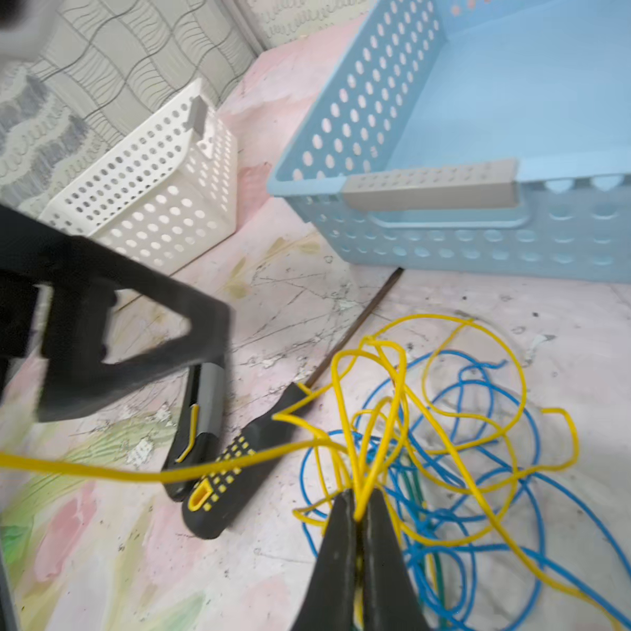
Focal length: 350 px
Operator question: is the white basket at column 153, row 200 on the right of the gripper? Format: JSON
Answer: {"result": false}
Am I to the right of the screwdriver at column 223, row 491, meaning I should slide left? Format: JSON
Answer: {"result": true}
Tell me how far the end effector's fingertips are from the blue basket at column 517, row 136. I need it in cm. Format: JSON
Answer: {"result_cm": 24.9}
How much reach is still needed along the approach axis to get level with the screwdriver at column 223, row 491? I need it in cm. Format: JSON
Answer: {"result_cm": 6.6}
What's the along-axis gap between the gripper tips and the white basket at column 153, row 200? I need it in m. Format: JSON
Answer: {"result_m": 0.269}
